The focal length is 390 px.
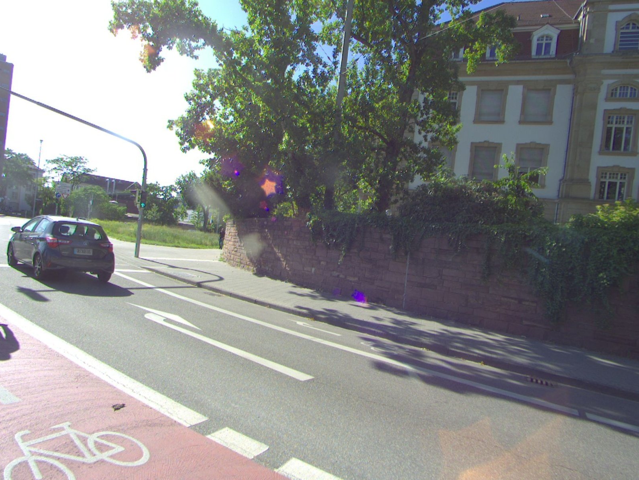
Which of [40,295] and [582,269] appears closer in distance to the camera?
[40,295]

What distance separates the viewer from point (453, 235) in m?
10.6

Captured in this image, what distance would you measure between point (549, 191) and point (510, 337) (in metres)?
23.1

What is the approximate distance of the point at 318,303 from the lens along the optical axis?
11029mm

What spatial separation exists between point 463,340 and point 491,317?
1.98 m

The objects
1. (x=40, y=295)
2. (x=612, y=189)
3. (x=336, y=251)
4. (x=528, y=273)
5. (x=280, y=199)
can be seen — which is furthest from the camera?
(x=612, y=189)

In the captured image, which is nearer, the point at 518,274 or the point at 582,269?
the point at 582,269

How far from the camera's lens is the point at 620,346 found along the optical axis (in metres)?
8.61

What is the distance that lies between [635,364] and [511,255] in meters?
3.04

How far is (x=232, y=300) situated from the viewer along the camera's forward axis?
1043 cm

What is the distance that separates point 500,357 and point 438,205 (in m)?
4.90

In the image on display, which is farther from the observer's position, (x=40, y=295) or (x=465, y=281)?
(x=465, y=281)

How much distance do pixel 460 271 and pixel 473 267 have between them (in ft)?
1.01

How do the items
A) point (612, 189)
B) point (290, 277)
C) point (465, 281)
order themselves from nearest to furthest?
point (465, 281), point (290, 277), point (612, 189)

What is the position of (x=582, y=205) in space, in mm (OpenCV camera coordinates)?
(17298, -2202, 27059)

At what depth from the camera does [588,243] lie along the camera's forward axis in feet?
29.1

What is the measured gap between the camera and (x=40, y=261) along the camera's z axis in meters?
8.69

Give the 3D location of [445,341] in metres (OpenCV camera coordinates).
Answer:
(2.53, 1.97, 8.09)

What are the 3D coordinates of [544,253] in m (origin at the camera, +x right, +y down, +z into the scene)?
(5.11, 0.29, 9.29)

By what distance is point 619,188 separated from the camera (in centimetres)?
2704

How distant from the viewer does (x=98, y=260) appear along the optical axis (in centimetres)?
950

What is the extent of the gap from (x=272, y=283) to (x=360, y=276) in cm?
347

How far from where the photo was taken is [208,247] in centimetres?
3582
